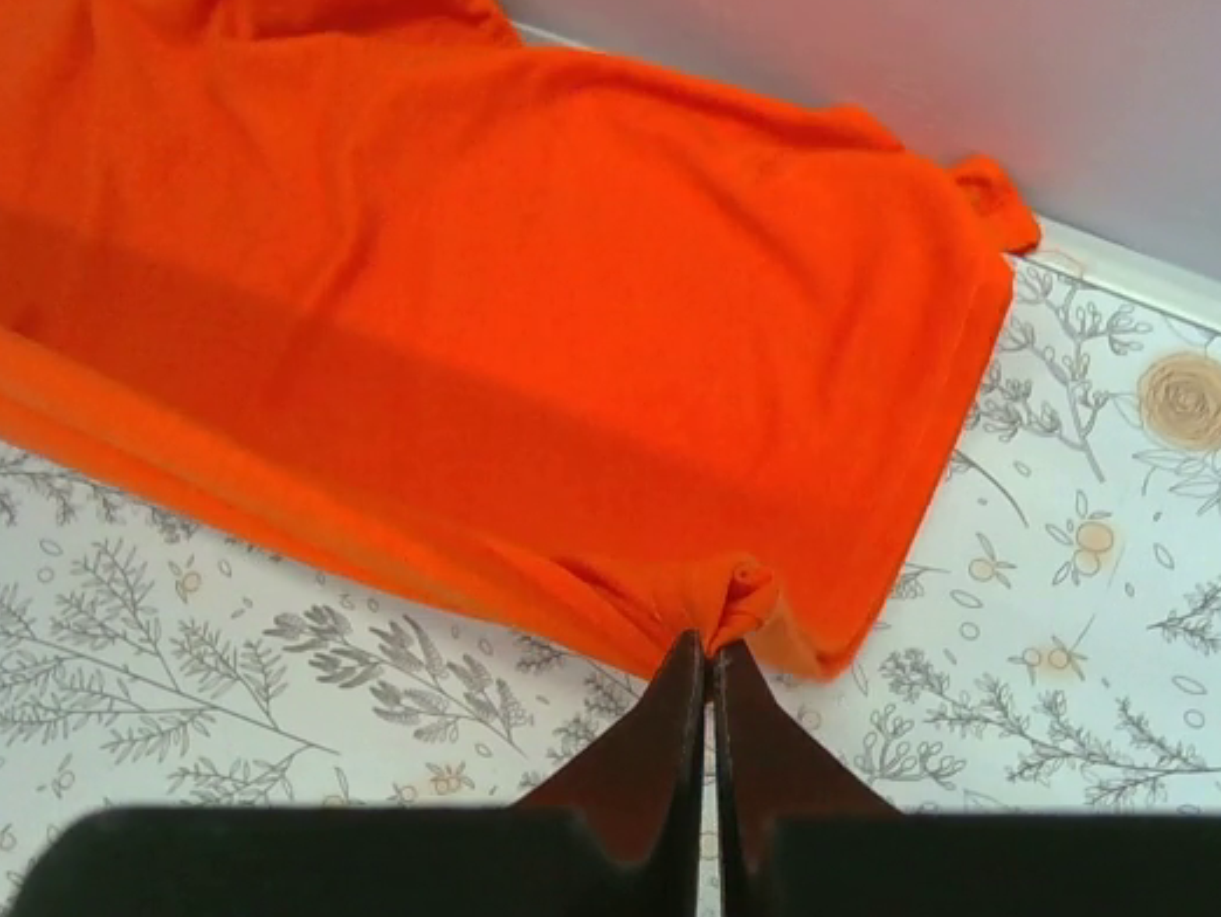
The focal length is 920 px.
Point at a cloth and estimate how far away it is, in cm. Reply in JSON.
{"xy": [590, 349], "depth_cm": 35.6}
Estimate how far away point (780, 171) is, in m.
0.366
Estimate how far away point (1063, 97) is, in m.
0.322
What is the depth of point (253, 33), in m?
0.396
